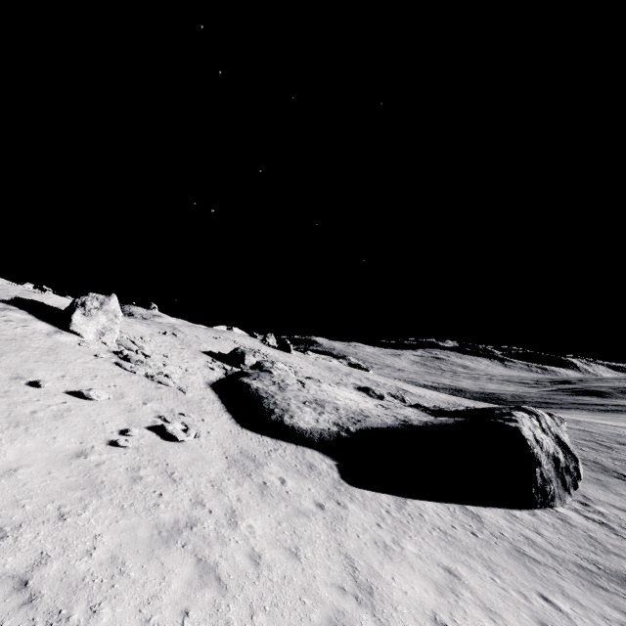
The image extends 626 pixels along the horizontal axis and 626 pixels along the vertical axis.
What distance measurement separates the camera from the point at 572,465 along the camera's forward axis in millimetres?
20297

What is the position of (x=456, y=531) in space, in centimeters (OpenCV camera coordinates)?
(556, 848, 1214)

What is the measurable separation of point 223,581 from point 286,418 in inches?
473

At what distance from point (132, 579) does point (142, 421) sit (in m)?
8.27

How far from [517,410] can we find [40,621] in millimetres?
25542

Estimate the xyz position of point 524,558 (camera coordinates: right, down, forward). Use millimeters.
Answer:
(7669, 8874, 11336)

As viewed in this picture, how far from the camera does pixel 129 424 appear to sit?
12266mm

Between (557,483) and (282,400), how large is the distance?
1744cm

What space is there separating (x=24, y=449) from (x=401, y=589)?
10.5 metres

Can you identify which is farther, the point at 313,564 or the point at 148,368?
the point at 148,368

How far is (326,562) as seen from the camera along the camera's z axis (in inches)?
304

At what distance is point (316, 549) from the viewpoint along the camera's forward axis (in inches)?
322

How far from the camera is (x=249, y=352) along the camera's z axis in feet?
108

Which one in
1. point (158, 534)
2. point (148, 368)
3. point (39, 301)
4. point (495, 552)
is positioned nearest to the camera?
point (158, 534)

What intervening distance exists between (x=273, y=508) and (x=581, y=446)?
38898mm

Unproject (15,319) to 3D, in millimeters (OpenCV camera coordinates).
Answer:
(-16935, 361, 17797)

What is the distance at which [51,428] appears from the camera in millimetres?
9898

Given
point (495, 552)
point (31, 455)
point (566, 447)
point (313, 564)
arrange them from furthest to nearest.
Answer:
point (566, 447), point (495, 552), point (31, 455), point (313, 564)

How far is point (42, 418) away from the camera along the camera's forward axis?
10.3 m

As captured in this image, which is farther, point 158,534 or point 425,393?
point 425,393

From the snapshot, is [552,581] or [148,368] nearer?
[552,581]

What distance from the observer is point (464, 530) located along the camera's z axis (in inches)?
490

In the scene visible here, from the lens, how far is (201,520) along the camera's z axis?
796 cm
